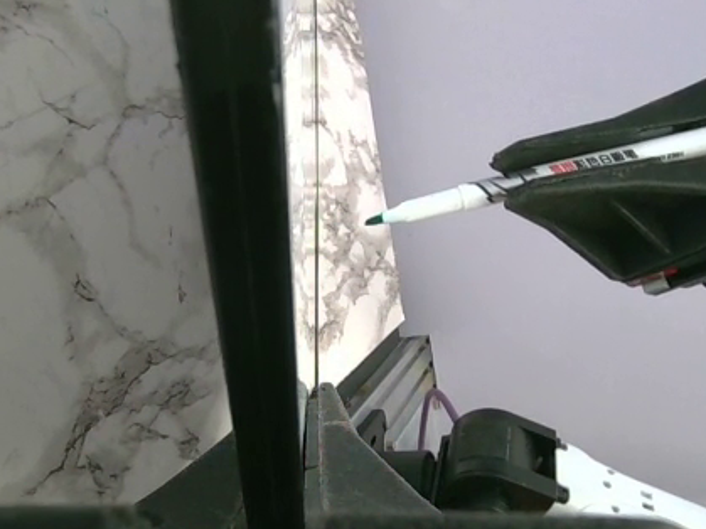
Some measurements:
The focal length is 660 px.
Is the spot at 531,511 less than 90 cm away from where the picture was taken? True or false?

True

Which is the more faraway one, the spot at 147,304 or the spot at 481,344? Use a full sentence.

Given the spot at 147,304 and the spot at 481,344, the farther one from the lens is the spot at 481,344.

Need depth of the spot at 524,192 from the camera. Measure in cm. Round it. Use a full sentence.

The estimated depth of the spot at 524,192 from the camera is 23 cm.

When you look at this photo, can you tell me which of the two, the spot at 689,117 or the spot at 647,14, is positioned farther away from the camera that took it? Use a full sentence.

Of the spot at 689,117 and the spot at 647,14, the one sitting further away is the spot at 647,14.

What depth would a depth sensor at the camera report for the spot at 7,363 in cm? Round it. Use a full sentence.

The range from the camera to the spot at 7,363 is 22 cm.

